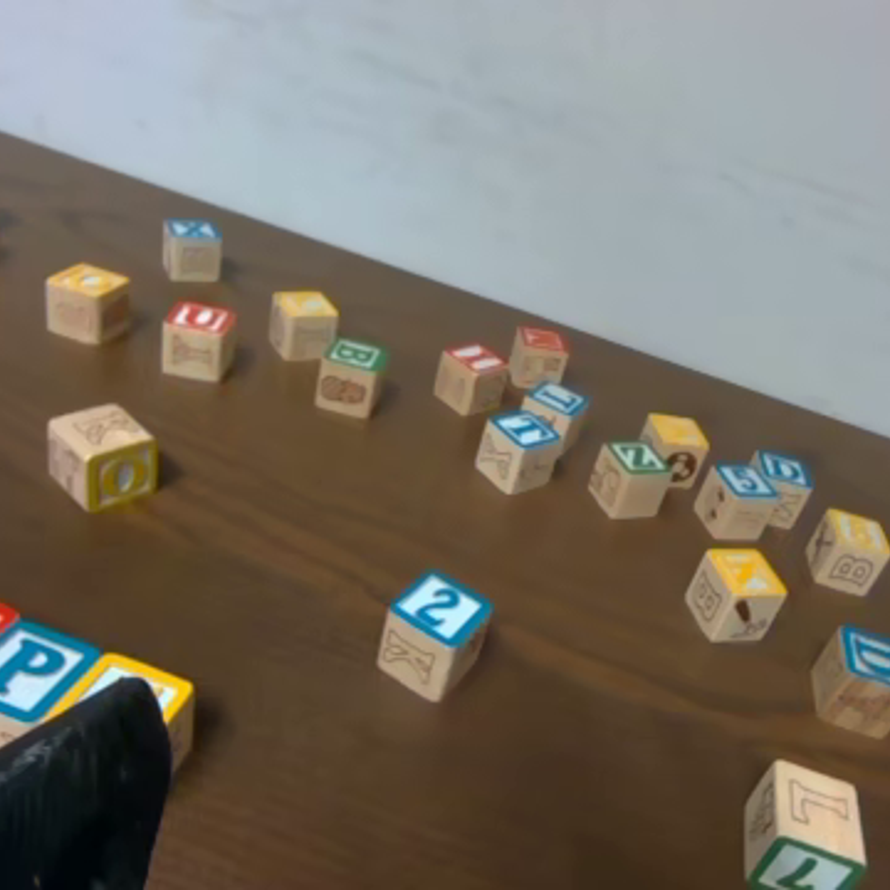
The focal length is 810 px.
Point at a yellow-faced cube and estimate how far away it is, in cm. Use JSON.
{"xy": [100, 443], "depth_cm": 32.0}
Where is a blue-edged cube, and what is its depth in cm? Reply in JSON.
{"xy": [517, 453], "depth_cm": 40.6}
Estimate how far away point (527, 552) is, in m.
0.385
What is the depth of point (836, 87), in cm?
50.7
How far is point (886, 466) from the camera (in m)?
0.572
